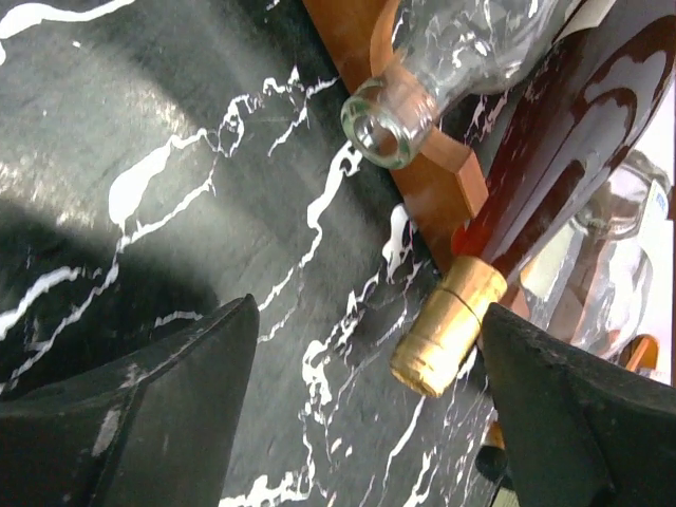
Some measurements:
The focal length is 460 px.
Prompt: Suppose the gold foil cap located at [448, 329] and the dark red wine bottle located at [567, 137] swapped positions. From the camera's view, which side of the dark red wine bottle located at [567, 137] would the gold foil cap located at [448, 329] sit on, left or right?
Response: Right.

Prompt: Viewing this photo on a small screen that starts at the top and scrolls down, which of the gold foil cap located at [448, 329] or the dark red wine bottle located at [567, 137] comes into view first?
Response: The dark red wine bottle.

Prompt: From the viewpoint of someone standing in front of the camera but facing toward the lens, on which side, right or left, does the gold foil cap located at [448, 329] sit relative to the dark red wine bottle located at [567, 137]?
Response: Right.

